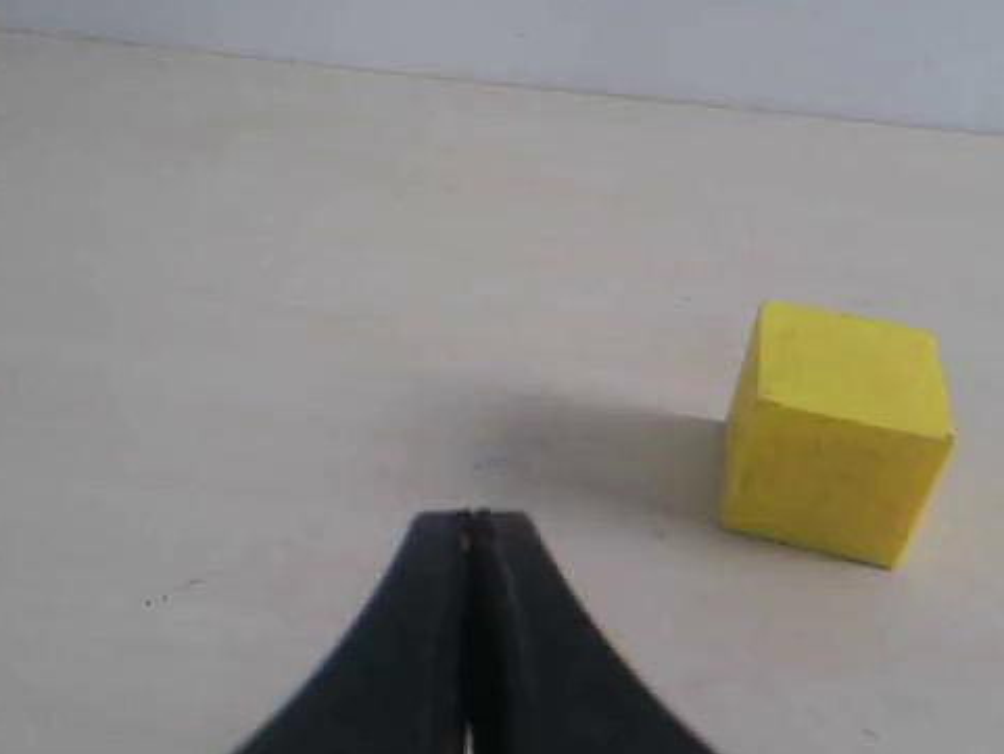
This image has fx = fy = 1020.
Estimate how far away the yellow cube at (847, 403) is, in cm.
35.3
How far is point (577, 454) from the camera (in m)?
0.39
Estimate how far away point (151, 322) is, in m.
0.44
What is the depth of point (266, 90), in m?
0.64
